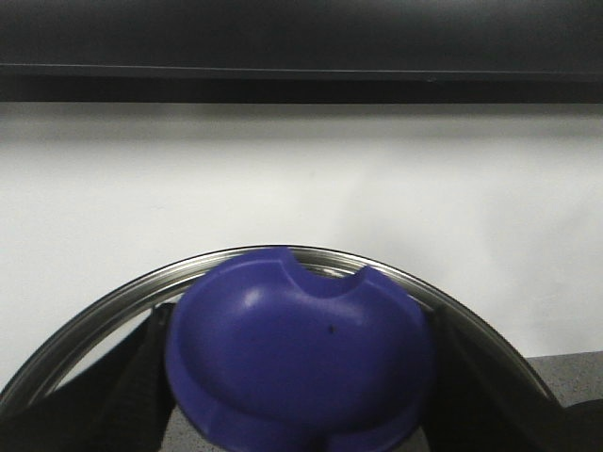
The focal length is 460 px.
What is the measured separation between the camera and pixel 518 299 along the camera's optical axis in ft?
1.593

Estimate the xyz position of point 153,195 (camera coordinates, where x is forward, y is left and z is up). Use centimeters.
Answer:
(37.2, 11.9, 1.0)

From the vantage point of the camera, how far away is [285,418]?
10.0cm

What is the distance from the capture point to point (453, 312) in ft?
0.588

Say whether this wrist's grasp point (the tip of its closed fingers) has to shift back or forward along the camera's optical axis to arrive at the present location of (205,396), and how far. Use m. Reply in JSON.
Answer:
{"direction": "back", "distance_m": 0.023}

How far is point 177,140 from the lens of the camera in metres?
0.357

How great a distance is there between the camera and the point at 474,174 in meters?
0.413

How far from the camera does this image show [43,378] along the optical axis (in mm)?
147

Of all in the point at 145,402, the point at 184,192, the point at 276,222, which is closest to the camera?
the point at 145,402

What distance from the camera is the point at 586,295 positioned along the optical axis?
0.498m

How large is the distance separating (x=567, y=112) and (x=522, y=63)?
123 mm

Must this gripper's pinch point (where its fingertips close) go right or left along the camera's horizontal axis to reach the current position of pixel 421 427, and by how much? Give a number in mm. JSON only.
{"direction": "right", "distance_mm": 27}

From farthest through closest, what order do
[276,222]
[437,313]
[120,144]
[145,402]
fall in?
[276,222] → [120,144] → [437,313] → [145,402]

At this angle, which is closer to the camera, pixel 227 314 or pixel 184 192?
pixel 227 314

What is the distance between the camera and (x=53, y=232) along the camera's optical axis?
1.219 feet

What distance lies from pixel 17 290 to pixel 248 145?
0.228 meters

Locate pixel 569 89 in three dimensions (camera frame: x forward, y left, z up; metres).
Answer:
(0.318, -0.182, 0.080)

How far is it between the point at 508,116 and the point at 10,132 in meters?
0.387

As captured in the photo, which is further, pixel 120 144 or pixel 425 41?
pixel 120 144

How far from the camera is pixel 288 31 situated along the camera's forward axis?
0.290m

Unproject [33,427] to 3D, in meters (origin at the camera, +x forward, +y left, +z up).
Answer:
(0.063, 0.036, -0.030)

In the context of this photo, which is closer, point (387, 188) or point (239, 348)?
point (239, 348)

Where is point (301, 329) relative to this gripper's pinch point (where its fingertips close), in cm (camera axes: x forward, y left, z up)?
(0.1, 0.0, 0.2)

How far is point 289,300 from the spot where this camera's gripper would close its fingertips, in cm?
1.1

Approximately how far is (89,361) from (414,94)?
9.45 inches

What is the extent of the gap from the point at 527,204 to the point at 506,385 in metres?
0.398

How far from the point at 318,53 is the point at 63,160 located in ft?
0.678
